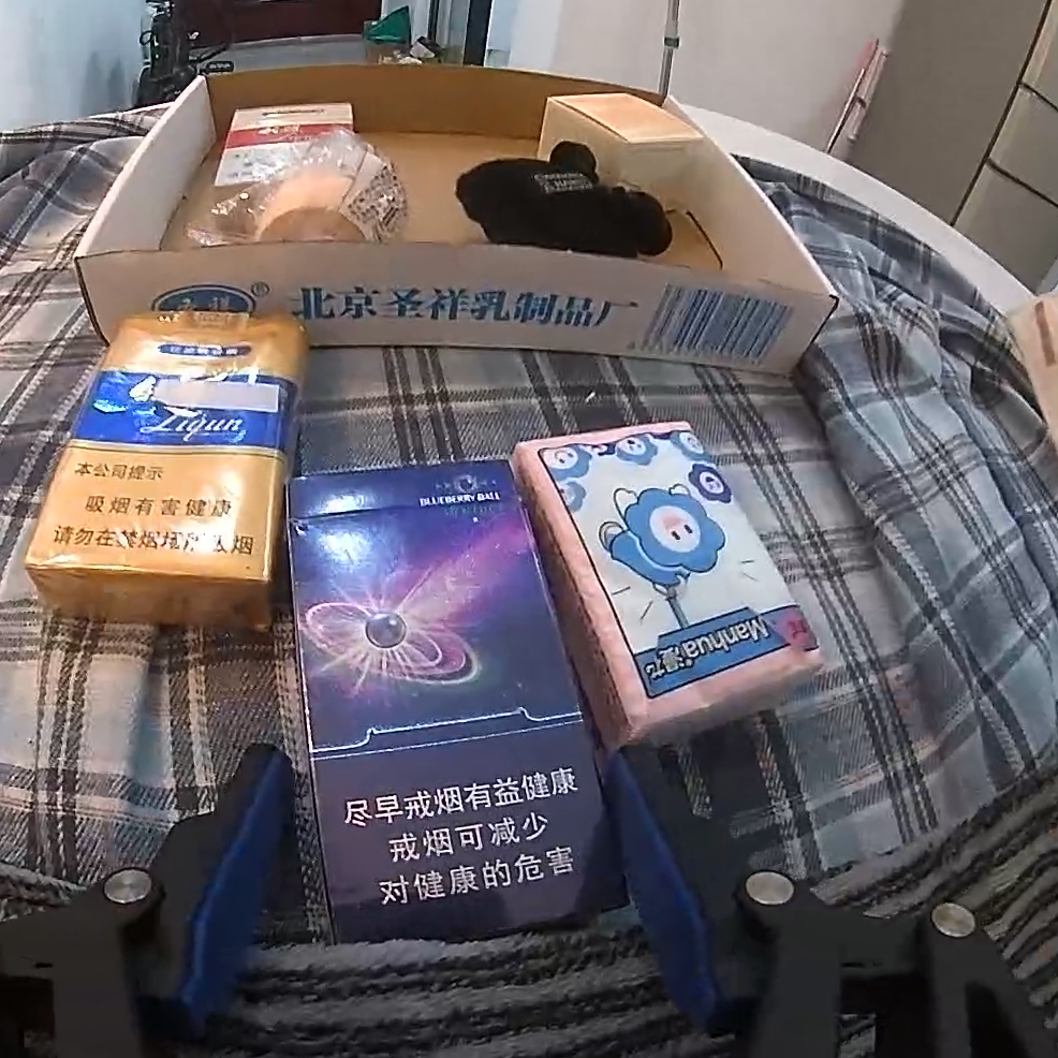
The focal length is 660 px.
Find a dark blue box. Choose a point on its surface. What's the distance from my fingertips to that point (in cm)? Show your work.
Where the fingertips would meet: pixel (447, 759), depth ≈ 13.1 cm
Dark blue box: pixel (458, 804), depth ≈ 10.7 cm
Forward = object depth - fingertip depth = 10.7 - 13.1 = -2.4 cm
Right of the fingertips ≈ 0.2 cm
Down from the fingertips ≈ 0.2 cm
Total distance = √(forward² + right² + down²) = √((-2.4)² + 0.2² + 0.2²) = 2.4 cm
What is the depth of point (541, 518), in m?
0.139
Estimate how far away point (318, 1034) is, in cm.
7.3
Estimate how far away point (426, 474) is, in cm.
14.2
